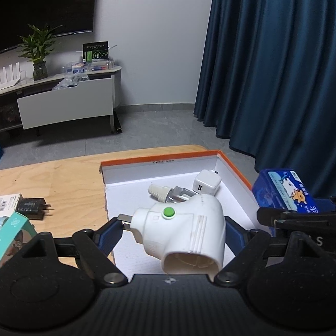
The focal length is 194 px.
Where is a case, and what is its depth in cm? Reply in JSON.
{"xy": [286, 191], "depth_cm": 17.2}
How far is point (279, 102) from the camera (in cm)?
85.6
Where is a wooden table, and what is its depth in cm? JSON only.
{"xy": [69, 181], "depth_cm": 32.9}
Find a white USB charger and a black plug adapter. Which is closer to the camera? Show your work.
White USB charger: at (207, 185), depth ≈ 31.4 cm
Black plug adapter: at (33, 205), depth ≈ 24.8 cm
Comparison: 24.8 < 31.4
Closer to the camera: black plug adapter
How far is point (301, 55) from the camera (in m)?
0.630
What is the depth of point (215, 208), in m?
0.122
